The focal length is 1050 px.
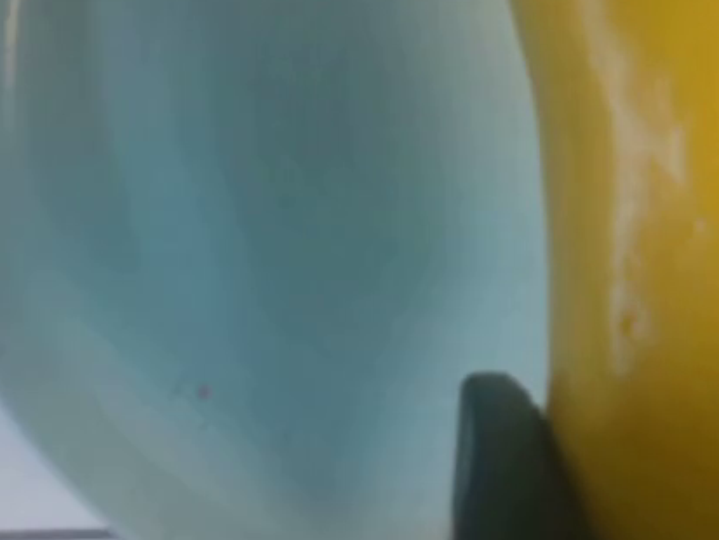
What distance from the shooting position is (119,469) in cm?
19.1

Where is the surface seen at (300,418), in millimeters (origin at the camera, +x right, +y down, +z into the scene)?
(-11, 28, 195)

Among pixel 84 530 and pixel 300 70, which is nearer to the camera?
pixel 300 70

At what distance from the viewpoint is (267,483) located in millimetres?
194

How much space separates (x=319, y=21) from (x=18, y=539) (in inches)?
4.52

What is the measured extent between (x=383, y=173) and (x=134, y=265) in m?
0.048

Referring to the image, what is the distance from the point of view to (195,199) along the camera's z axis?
0.188m

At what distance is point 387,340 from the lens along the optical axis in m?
0.191

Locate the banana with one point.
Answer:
[705,168]

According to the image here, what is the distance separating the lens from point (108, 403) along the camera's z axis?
0.191m

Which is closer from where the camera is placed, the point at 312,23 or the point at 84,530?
the point at 312,23

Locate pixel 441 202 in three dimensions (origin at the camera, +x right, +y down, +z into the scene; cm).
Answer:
(1.4, -1.2, 18.6)

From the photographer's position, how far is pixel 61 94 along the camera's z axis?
0.606ft

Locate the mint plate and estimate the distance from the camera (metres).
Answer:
(234,204), 0.188 metres

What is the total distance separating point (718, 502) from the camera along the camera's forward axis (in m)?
0.081

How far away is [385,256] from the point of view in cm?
18.9

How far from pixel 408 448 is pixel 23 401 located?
70 millimetres

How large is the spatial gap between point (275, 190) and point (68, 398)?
0.174 feet
